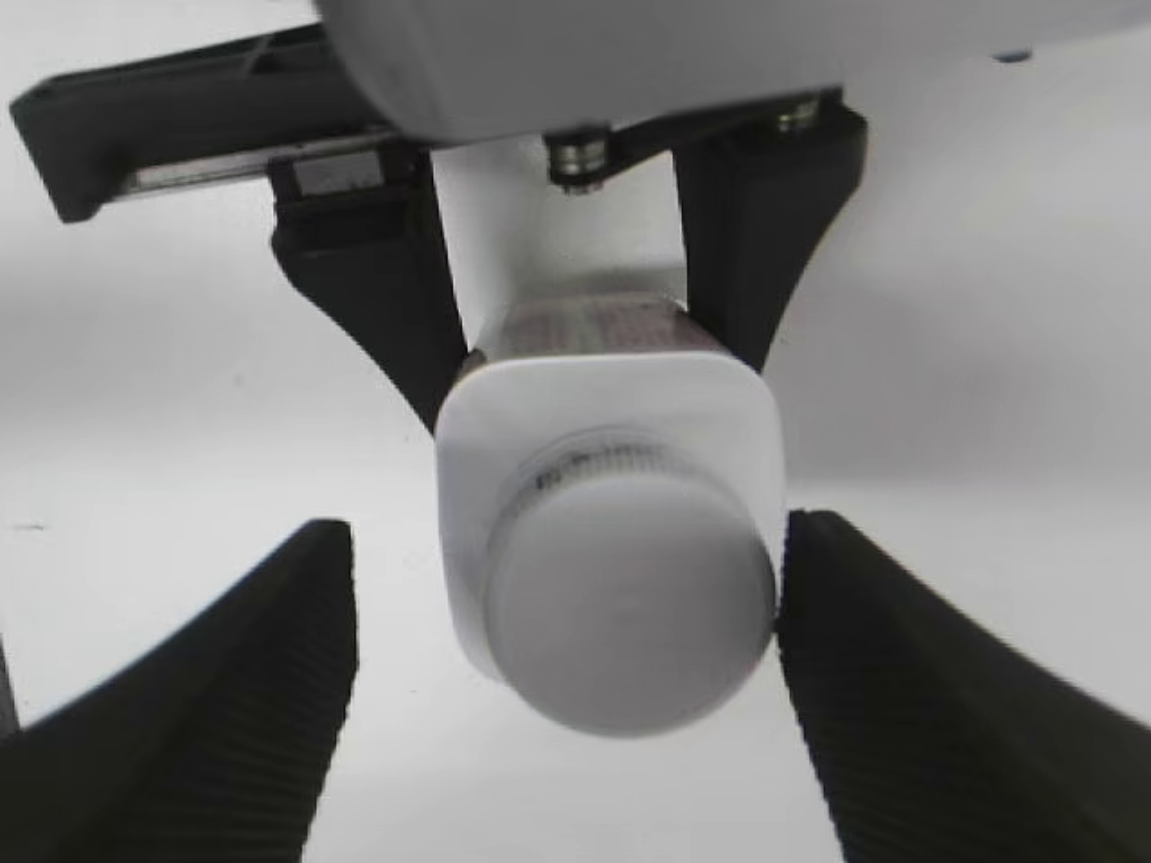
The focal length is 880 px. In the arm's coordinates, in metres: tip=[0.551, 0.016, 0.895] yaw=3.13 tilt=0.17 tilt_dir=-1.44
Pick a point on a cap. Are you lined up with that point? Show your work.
Cap: at (628, 626)
Where the gripper would land: (571, 584)
Error right in the picture: about 0.008 m
Error up in the picture: about 0.000 m
Picture right, in the arm's axes = (cos(yaw), sin(yaw)) = (cos(3.13), sin(3.13)) = (-1.000, 0.012)
Picture up, in the arm's axes = (-sin(yaw), cos(yaw)) = (-0.012, -1.000)
Move = error right * picture right + error up * picture up = 0.008 * (-1.000, 0.012) + 0.000 * (-0.012, -1.000) = (-0.008, 0.000) m
Goal = tip + move = (0.551, 0.016) + (-0.008, 0.000) = (0.543, 0.016) m
Distance to move = sqrt((-0.008)^2 + 0.000^2) = 0.008 m
Lined up (within 0.02 m)? 0.008 < 0.02, so yes
